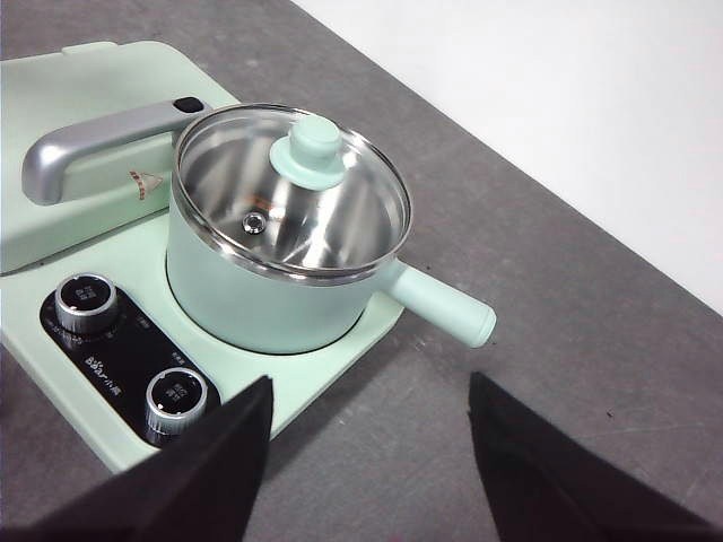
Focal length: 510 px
[request] I'd like the distance from the camera to pixel column 267, row 477. Reply in plain English.
[reply] Depth: 35.1 centimeters.
[request] Which of these is closer to the viewer: pixel column 700, row 435 or pixel column 550, row 191? Reply in plain English.
[reply] Pixel column 700, row 435 is nearer.
[request] How far apart are pixel column 49, row 116 and pixel column 420, row 198 in real space, point to point? Reply in plain English.
[reply] Approximately 38.7 centimeters.
